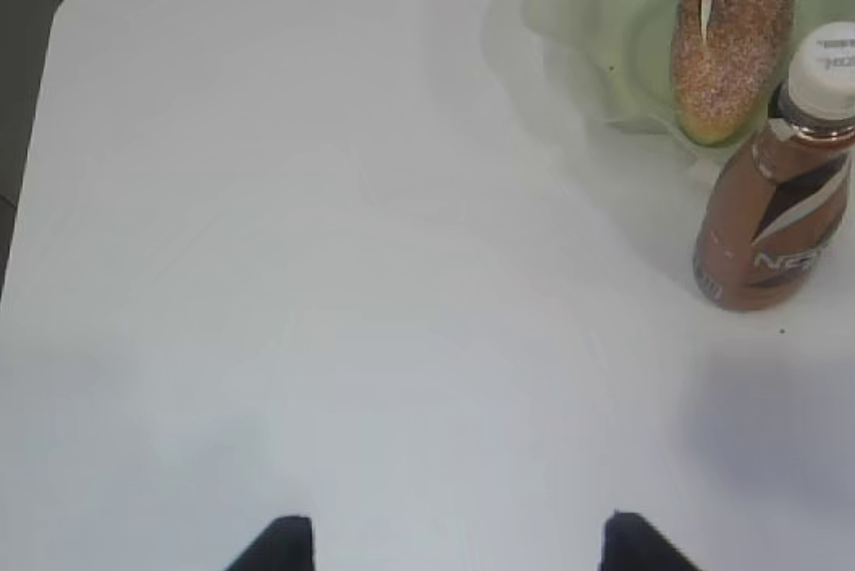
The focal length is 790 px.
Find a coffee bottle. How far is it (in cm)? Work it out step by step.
Position in the image: (779, 201)
Endpoints: (746, 142), (847, 193)
Apparent size = √((847 − 746)² + (193 − 142)²) = 113 px
Actual size ≈ 4.7 cm
Depth = focal length × actual size ÷ apparent size = 790 × 4.7 ÷ 113 = 32.9 cm
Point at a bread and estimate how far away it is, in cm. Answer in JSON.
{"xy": [724, 68], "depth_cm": 42.1}
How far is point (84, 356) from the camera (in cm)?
46.8
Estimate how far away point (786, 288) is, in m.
0.392
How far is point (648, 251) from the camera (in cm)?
44.3
